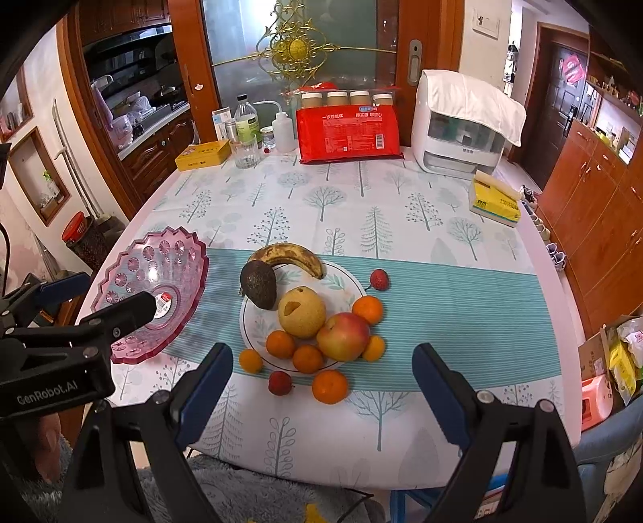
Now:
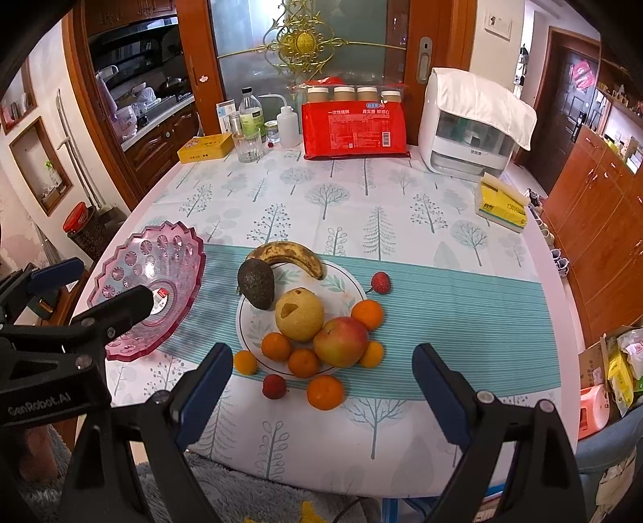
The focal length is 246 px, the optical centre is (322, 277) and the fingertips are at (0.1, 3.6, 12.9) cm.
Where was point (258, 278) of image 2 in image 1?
[261, 278]
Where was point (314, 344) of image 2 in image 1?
[318, 340]
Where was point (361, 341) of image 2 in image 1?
[362, 335]
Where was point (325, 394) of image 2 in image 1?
[330, 388]
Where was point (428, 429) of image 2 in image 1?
[431, 422]
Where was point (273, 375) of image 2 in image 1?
[278, 372]
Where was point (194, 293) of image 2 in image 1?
[198, 296]
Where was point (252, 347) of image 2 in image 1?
[257, 346]
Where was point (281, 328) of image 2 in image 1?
[284, 326]
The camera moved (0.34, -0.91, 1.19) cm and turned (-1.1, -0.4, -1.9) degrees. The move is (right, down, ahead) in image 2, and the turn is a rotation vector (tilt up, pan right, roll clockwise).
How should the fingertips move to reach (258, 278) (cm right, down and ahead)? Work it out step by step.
In image 1: (261, 278)
Lens distortion: small
Without the rotation = (261, 278) rotated by (1.1, 0.4, 1.9) degrees = (263, 271)
Shift in y = 271 − 278 = -7 px, too small to triangulate
Depth by eye ≈ 35.1 cm
Right of the camera ≈ -9.3 cm
Down from the camera ≈ 0.2 cm
Offset = (right, down, depth) − fingertips = (-9.3, 0.2, 35.1) − (0.1, 3.6, 12.9) = (-9.4, -3.4, 22.2) cm
Would the fingertips close on that exact spot? no
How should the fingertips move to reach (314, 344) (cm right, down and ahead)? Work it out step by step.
In image 1: (318, 340)
Lens distortion: small
Without the rotation = (318, 340) rotated by (1.1, 0.4, 1.9) degrees = (318, 335)
Shift in y = 335 − 344 = -9 px, too small to triangulate
Depth by eye ≈ 30.5 cm
Right of the camera ≈ -1.0 cm
Down from the camera ≈ 8.5 cm
Offset = (right, down, depth) − fingertips = (-1.0, 8.5, 30.5) − (0.1, 3.6, 12.9) = (-1.1, 4.9, 17.6) cm
Would the fingertips close on that exact spot? no
